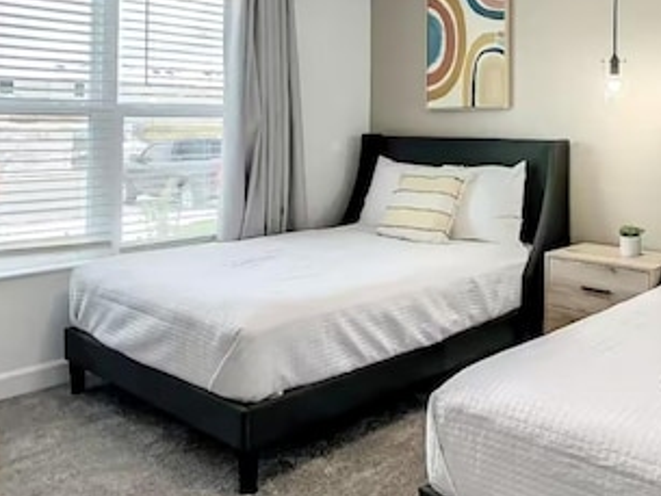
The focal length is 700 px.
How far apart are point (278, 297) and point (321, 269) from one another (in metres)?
0.45

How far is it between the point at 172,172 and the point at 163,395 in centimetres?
131

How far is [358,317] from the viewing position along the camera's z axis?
8.72 feet

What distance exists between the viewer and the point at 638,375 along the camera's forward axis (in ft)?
5.42

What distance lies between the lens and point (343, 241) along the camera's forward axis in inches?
143

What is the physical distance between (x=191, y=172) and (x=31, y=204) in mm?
798

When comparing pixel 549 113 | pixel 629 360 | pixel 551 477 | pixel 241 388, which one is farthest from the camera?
pixel 549 113

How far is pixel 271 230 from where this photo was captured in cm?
392

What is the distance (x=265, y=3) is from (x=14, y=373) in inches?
81.0

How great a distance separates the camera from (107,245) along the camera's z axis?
3449 mm

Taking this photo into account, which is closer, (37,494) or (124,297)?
(37,494)

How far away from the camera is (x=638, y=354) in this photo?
181cm

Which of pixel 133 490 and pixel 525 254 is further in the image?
pixel 525 254

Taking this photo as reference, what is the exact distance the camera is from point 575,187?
3.43 metres

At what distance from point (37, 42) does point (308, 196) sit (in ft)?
5.46

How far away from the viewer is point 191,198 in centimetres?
376

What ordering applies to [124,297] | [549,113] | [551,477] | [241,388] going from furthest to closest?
[549,113] → [124,297] → [241,388] → [551,477]

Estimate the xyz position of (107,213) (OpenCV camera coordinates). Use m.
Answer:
(-0.99, -0.18, 3.46)

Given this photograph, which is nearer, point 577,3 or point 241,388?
point 241,388

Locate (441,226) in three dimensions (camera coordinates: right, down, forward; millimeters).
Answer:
(567, -113, 3522)

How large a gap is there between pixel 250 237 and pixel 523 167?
1470mm

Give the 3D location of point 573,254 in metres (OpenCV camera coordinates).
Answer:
(1.12, 0.04, 3.11)

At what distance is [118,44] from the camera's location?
11.2 ft
